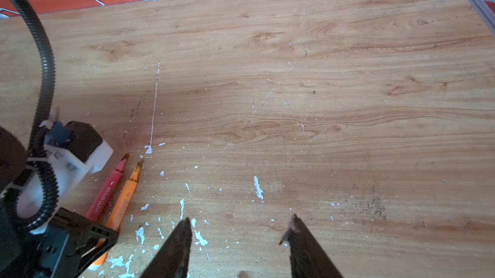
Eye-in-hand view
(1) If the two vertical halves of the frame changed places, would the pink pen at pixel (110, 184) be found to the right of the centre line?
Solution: yes
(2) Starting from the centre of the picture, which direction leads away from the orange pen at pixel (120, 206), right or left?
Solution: right
